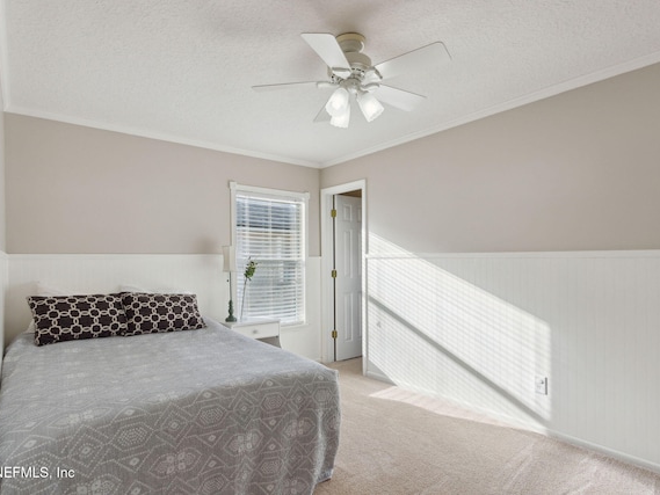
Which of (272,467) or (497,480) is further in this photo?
(497,480)

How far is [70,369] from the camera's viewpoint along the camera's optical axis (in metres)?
2.03

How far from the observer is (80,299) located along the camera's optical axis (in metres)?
2.87

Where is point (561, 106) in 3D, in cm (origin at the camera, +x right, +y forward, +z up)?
(166, 283, 102)

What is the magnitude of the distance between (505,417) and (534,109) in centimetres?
240

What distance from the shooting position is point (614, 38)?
7.31ft

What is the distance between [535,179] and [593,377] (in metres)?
1.44

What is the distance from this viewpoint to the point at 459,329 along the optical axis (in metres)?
3.43

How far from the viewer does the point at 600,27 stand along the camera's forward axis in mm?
2113

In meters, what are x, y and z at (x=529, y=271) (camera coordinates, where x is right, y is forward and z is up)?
(1.50, 2.97, -0.18)

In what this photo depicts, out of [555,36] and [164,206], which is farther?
[164,206]

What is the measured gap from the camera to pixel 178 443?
1556 mm

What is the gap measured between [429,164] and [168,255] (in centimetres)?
268

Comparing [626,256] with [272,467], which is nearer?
[272,467]

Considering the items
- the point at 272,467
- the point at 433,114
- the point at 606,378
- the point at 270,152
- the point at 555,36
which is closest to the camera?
the point at 272,467

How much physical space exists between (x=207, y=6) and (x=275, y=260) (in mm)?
2985

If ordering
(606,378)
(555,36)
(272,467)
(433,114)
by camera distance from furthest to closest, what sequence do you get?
(433,114) → (606,378) → (555,36) → (272,467)

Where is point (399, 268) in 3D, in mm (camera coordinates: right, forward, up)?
(703, 3953, -212)

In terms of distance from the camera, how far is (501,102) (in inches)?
122

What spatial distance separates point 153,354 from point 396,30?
2363mm

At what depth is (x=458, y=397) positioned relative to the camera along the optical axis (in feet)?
11.3

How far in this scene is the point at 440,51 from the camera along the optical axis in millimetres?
1848

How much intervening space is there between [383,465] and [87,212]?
123 inches
